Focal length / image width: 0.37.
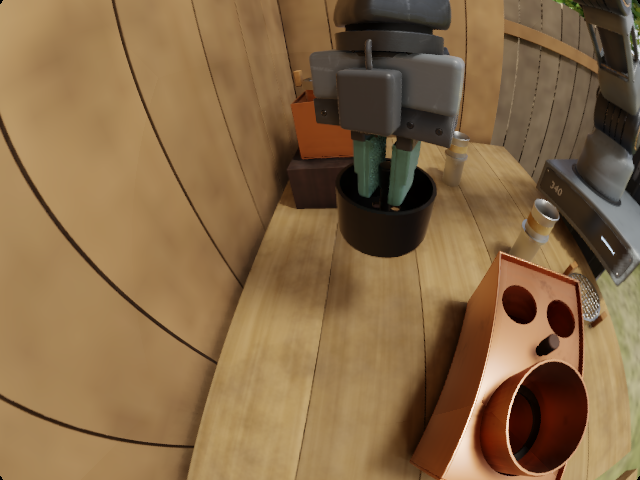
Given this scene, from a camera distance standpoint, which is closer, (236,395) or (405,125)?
(405,125)

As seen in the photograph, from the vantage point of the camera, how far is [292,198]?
1.792ft

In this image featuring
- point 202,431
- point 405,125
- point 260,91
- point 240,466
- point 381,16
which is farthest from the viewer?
point 260,91

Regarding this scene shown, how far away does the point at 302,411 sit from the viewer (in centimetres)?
24.2

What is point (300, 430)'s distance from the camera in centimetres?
22.5

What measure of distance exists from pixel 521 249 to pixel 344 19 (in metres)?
0.405

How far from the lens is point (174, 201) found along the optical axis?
0.826 feet

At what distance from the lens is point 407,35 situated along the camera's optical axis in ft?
0.277

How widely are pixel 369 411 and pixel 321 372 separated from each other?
0.265 feet

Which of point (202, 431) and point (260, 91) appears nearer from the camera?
point (202, 431)

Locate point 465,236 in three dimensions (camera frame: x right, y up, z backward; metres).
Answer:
(0.275, 0.007, -0.396)

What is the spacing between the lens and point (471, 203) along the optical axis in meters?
0.456

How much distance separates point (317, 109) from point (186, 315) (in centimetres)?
28.4

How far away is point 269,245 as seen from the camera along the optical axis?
1.476 feet

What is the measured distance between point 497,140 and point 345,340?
4.300 ft

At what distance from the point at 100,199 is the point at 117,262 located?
0.204 feet

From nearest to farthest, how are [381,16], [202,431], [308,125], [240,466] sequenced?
[381,16] < [240,466] < [202,431] < [308,125]

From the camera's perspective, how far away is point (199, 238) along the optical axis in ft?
0.995

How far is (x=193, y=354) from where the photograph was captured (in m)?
0.274

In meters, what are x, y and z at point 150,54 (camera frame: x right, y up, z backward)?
(-0.192, 0.211, -0.164)

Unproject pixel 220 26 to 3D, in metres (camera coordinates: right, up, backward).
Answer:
(-0.169, 0.363, -0.267)

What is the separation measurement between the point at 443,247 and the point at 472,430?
0.318 metres

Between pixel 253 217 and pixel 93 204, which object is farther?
pixel 253 217
